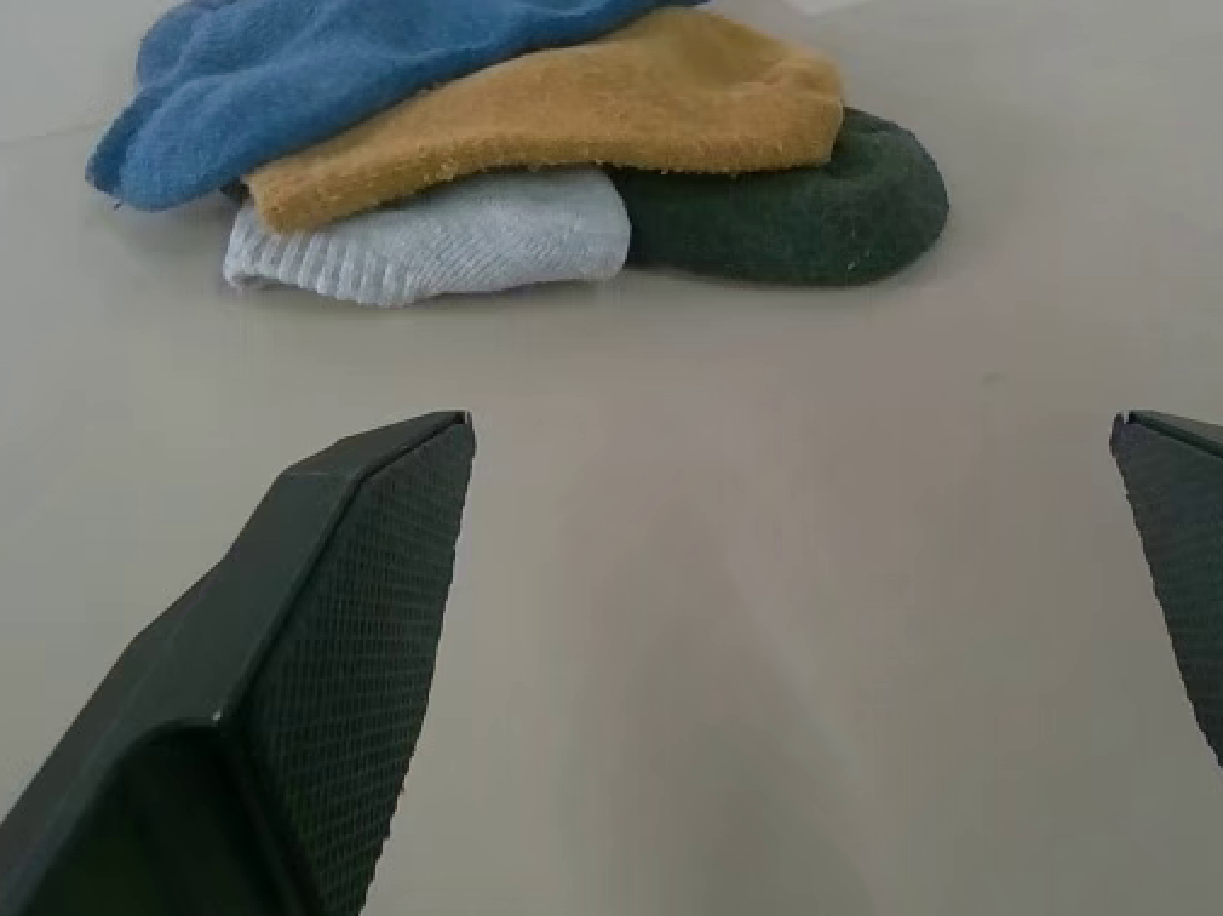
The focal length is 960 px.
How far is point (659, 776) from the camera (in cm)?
14.0
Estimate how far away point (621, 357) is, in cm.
20.8
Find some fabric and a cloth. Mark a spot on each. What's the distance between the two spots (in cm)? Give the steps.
Fabric: at (255, 76), depth ≈ 23.0 cm
Cloth: at (507, 229), depth ≈ 21.4 cm
Gap in the image plane ≈ 7.6 cm
Depth gap = 23.0 - 21.4 = 1.6 cm
Straight-line distance = sqrt(gap in the image plane^2 + depth gap^2) = sqrt(7.6^2 + 1.6^2) = 7.8 cm
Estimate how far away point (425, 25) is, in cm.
25.2
